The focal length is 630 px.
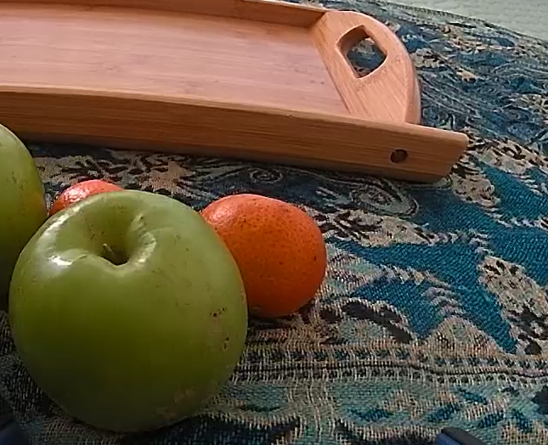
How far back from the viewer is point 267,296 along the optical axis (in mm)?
175

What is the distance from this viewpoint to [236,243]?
17.1 cm

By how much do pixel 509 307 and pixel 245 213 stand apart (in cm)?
10.2

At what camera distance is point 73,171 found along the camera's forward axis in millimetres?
252

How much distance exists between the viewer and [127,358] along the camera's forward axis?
0.125 m

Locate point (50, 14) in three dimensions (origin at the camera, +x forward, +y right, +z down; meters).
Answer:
(0.434, -0.163, -0.158)

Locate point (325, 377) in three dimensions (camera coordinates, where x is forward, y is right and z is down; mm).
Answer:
(170, 15, 42)

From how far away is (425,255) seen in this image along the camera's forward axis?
23.0 cm

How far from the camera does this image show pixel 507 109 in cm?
41.7

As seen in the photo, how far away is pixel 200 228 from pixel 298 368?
56 mm

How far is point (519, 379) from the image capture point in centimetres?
17.9

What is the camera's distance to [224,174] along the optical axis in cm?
26.8

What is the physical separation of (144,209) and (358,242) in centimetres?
11.6

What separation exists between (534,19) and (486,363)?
2.806ft

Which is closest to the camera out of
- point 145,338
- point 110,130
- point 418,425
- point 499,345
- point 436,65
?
point 145,338

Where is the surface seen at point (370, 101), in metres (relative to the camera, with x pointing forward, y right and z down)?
(0.326, 0.051, -0.064)

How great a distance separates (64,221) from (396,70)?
0.785ft

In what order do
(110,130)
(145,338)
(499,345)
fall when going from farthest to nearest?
(110,130), (499,345), (145,338)

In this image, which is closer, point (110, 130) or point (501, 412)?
point (501, 412)

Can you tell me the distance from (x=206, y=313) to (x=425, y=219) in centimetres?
15.4

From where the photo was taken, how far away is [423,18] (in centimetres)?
67.9

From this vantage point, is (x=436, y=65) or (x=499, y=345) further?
(x=436, y=65)

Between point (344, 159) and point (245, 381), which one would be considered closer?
point (245, 381)
